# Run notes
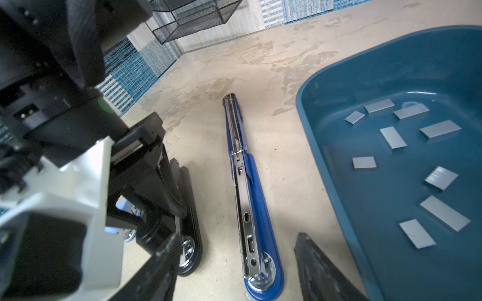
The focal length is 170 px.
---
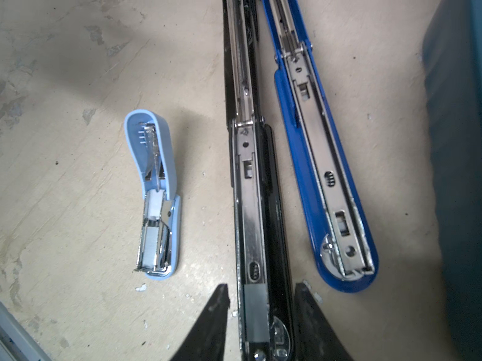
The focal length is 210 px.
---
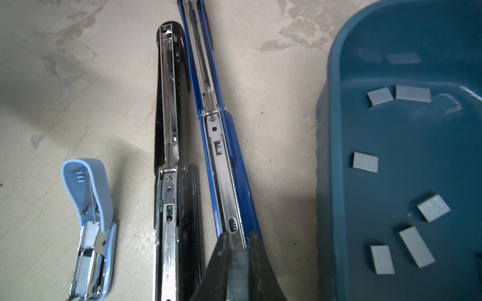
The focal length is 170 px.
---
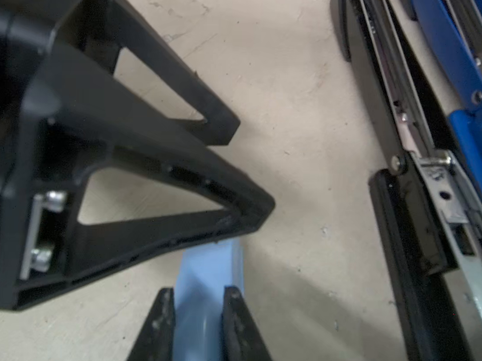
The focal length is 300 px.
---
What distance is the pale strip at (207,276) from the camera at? 105 millimetres
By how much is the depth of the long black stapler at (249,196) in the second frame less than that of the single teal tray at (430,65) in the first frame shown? 52 millimetres
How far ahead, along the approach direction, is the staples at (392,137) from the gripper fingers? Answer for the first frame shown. 100 millimetres
